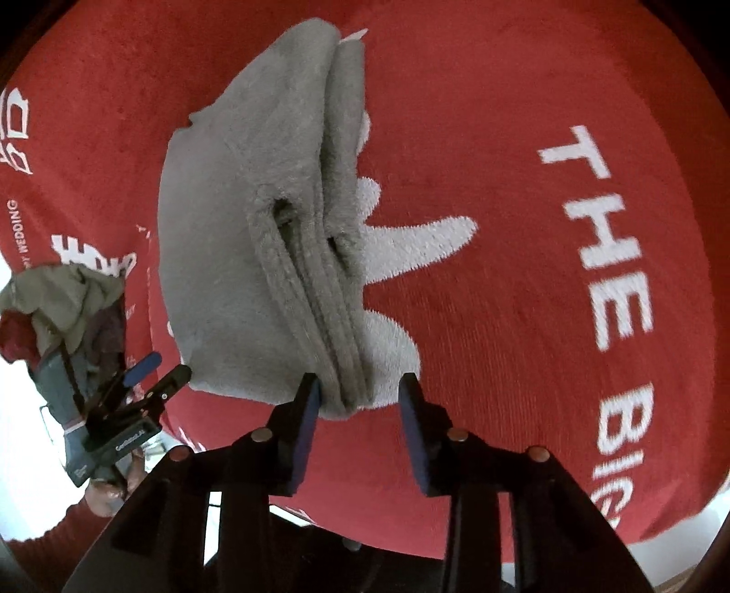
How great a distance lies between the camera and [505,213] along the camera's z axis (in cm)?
10.1

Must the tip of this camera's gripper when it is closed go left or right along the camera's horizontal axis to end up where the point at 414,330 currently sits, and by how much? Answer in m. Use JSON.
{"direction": "right", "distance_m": 0.026}

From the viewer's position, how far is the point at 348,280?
143 millimetres

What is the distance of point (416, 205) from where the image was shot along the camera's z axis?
0.12 m

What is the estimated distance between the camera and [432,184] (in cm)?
11.8

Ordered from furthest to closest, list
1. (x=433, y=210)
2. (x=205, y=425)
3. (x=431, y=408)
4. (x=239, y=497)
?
1. (x=205, y=425)
2. (x=433, y=210)
3. (x=431, y=408)
4. (x=239, y=497)

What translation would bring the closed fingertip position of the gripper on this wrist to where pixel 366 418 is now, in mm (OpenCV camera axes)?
(4, 23, 17)

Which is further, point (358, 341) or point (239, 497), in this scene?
point (358, 341)

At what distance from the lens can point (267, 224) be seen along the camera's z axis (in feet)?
0.46

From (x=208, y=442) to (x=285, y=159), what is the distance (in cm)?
35.6

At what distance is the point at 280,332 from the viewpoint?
6.05 inches

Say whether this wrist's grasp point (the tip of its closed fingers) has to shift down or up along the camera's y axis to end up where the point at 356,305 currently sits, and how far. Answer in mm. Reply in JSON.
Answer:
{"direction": "up", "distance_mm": 39}

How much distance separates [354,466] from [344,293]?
0.350 feet

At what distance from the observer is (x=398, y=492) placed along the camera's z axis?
0.14m

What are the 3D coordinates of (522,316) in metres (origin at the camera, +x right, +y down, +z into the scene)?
(0.068, 0.003, 0.101)

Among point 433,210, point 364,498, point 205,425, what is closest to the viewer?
point 433,210

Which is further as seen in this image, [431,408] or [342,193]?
[342,193]

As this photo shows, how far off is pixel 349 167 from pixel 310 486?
0.725ft

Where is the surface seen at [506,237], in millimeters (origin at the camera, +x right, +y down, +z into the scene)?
(62, -30, 102)

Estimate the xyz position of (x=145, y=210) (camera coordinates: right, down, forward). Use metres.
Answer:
(-0.379, -0.178, 0.378)

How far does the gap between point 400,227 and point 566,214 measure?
7.7 cm

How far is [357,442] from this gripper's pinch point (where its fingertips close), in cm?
4.7

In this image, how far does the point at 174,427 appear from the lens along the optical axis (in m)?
0.42

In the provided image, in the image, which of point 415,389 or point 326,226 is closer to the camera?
point 415,389

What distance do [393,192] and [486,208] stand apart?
46 millimetres

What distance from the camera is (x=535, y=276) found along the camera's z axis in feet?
0.32

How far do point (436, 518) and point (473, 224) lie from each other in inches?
6.35
